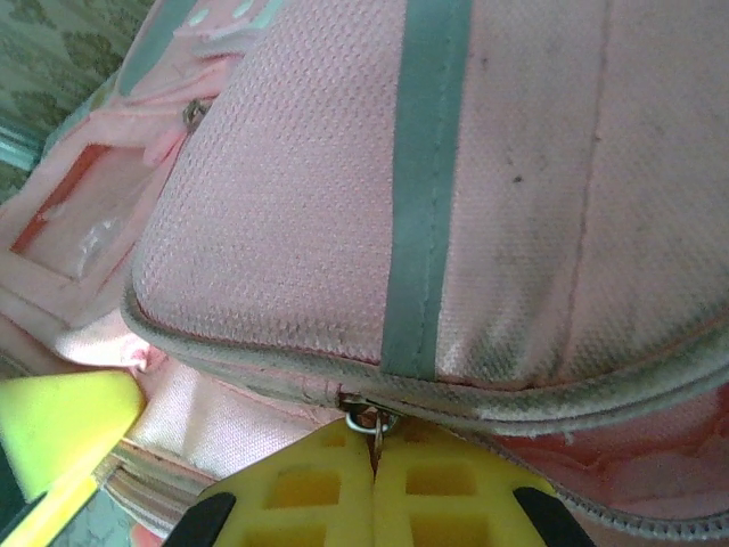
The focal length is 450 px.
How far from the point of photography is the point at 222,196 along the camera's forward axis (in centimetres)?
9.5

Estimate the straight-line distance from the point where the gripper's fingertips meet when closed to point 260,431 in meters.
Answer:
0.037

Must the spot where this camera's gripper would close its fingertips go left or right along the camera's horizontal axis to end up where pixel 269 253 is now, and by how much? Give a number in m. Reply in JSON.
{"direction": "left", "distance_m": 0.021}

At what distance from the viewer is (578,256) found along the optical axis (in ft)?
0.246

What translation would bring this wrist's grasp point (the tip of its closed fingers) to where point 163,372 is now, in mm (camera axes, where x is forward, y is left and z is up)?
(44, 65, 5)

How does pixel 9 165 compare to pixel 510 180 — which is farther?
pixel 9 165

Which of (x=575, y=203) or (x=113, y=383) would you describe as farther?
(x=113, y=383)

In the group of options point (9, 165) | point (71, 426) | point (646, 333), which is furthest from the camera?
point (9, 165)

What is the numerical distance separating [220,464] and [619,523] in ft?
0.313

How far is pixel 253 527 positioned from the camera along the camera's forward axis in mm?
57

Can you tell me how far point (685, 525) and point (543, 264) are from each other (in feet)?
0.177

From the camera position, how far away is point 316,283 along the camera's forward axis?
86mm

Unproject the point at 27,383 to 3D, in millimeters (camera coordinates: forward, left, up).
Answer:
(121, 94, -30)

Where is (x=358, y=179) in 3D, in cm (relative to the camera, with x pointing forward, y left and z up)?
(8.6, 0.2, 1.8)

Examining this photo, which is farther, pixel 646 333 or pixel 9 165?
pixel 9 165

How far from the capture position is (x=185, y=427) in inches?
5.06

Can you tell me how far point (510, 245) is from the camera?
7.7 centimetres

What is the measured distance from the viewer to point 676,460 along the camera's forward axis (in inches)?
3.27

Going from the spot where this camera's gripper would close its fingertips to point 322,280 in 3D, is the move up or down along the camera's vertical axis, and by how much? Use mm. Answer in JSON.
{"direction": "up", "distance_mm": 34}

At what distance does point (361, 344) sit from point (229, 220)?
0.128ft

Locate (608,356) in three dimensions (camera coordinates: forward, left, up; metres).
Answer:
(0.070, -0.038, -0.013)

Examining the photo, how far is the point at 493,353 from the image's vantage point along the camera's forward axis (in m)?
0.075

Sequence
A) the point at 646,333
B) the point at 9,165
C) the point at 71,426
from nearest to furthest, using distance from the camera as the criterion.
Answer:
the point at 646,333 < the point at 71,426 < the point at 9,165

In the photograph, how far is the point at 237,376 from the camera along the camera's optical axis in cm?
9.1

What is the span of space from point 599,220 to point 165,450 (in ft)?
0.426

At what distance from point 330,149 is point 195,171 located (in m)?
0.033

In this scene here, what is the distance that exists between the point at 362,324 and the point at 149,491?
10.0 cm
